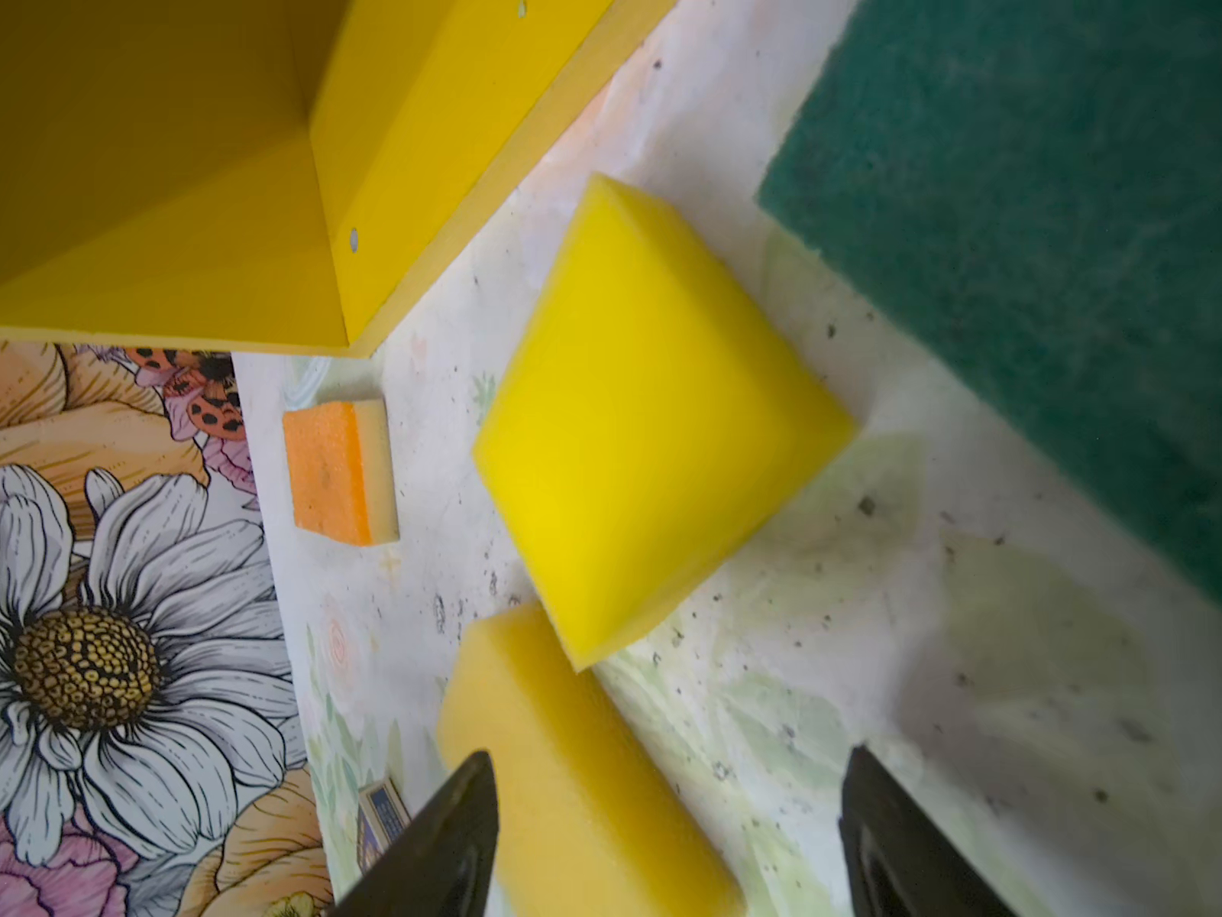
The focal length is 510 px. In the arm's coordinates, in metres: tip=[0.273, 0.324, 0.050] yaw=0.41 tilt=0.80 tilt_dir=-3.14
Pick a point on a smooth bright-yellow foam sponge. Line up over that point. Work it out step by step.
Smooth bright-yellow foam sponge: pixel (657, 430)
Going straight down, the gripper lands at: (774, 688)
Error right in the picture ≈ -0.013 m
Error up in the picture ≈ 0.058 m
Picture right, in the arm's axes = (cos(yaw), sin(yaw)) = (cos(0.41), sin(0.41)) = (0.917, 0.399)
Picture up, in the arm's axes = (-sin(yaw), cos(yaw)) = (-0.399, 0.917)
Move = error right × picture right + error up × picture up = -0.013 × (0.917, 0.399) + 0.058 × (-0.399, 0.917) = (-0.035, 0.048) m
Target = tip + move = (0.273, 0.324) + (-0.035, 0.048) = (0.238, 0.372) m
Distance to move = √((-0.035)² + 0.048²) = 0.059 m
Lined up to begin with (within 0.02 m)? 0.059 ≥ 0.02, so no
